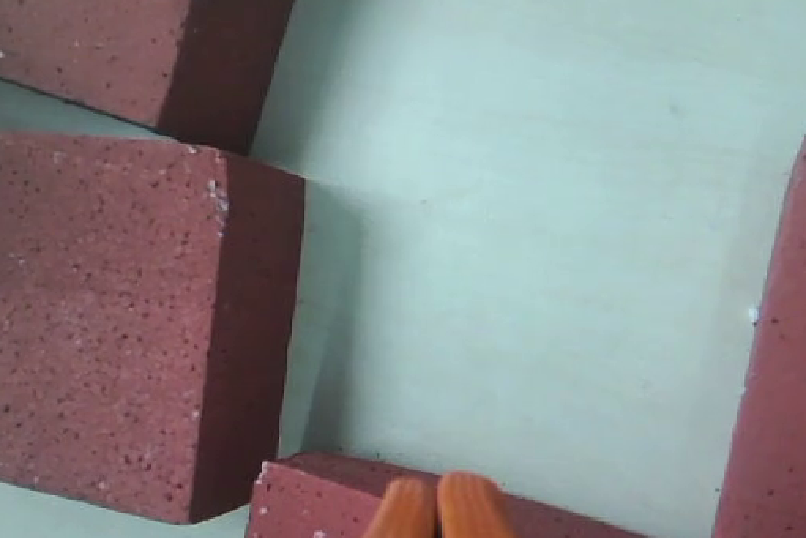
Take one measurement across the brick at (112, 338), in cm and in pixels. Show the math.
Actual size ≈ 11.6 cm
Edges: (103, 504), (124, 141)
Apparent size = √((124 − 103)² + (504 − 141)²) = 364 px
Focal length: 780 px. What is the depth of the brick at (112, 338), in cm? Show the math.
Depth = focal length × actual size ÷ apparent size = 780 × 11.6 ÷ 364 = 24.9 cm
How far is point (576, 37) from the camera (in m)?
0.251
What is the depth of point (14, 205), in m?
0.264
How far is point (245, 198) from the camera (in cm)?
24.7
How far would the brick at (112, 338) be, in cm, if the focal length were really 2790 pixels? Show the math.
Depth = focal length × actual size ÷ apparent size = 2790 × 11.6 ÷ 364 = 88.9 cm
